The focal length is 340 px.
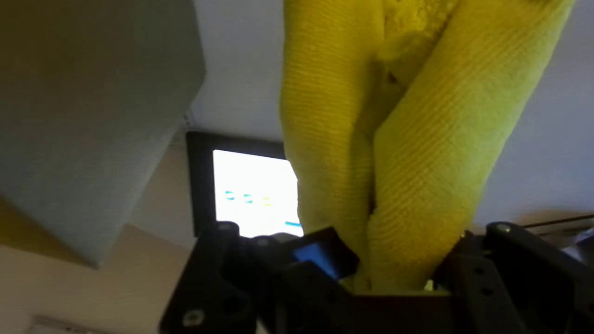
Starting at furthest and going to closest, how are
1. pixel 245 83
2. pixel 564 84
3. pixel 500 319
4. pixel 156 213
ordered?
pixel 156 213 → pixel 245 83 → pixel 564 84 → pixel 500 319

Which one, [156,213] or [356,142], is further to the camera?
[156,213]

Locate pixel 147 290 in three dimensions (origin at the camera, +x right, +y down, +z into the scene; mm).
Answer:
(-357, 289, 808)

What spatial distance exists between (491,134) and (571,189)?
49.7 cm

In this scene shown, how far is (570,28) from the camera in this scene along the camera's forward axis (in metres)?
0.30

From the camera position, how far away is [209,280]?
0.10m

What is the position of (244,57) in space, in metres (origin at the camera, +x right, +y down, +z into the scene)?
(-0.065, -0.135, 0.413)

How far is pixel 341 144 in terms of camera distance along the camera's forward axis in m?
0.11

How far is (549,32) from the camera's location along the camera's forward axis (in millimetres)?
88

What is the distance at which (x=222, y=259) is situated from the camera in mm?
108

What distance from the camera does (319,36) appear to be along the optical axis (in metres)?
0.11

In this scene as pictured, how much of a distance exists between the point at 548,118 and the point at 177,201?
2.050ft

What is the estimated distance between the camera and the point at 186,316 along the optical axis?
0.278ft

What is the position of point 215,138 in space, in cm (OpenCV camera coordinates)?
(-12.9, -4.7, 53.0)

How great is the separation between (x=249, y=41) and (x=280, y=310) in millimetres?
350

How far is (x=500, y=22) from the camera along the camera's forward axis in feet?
0.30

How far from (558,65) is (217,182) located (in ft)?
1.53

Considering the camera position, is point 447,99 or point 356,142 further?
point 356,142

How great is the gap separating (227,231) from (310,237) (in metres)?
0.03

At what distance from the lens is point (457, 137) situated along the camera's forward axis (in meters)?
0.10

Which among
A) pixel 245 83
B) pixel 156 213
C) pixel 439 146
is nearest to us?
pixel 439 146

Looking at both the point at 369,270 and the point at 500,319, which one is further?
the point at 369,270

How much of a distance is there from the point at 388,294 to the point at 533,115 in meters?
0.39
